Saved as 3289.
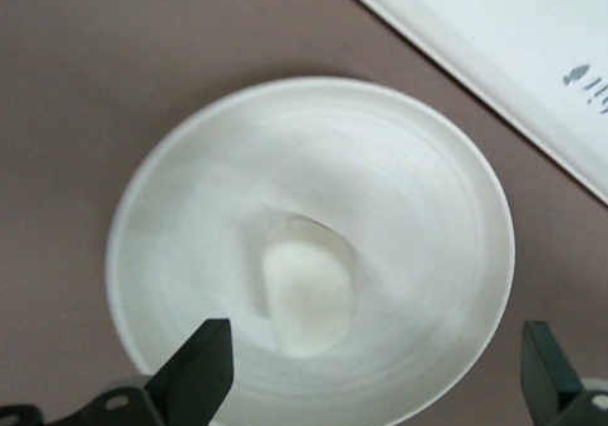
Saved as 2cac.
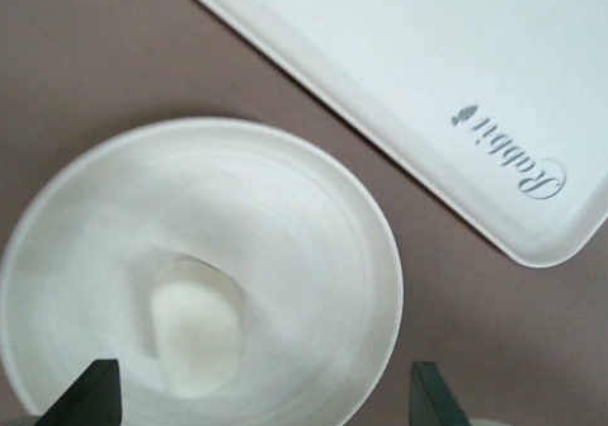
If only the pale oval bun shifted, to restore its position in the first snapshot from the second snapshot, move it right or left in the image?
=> right
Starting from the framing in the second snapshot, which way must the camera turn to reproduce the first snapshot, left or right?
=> left
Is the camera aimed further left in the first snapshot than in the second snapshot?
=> yes
